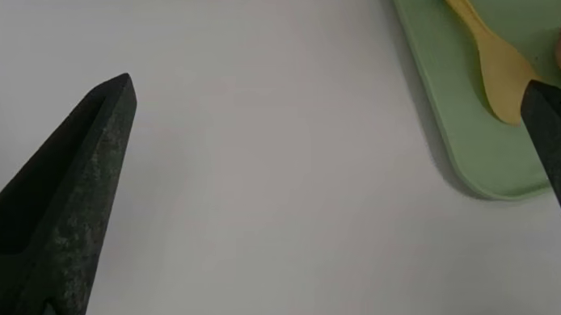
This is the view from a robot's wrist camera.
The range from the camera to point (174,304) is 305 millimetres.
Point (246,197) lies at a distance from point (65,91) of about 134 millimetres.
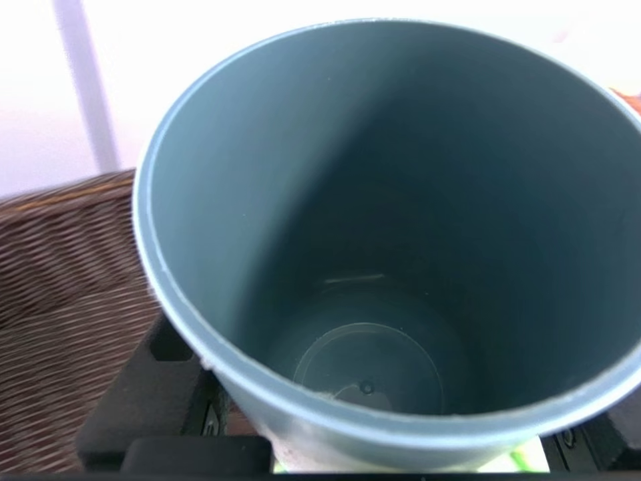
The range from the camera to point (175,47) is 225 millimetres.
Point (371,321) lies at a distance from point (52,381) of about 262 millimetres.
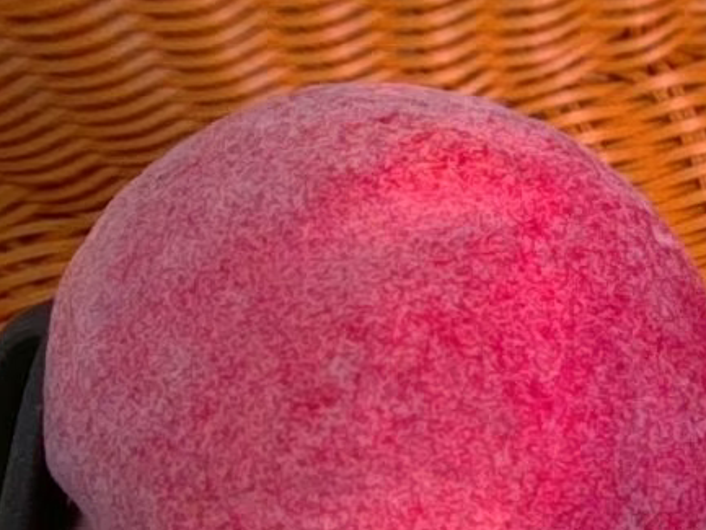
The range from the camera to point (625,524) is 81 millimetres.
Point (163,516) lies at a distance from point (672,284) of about 47 millimetres.
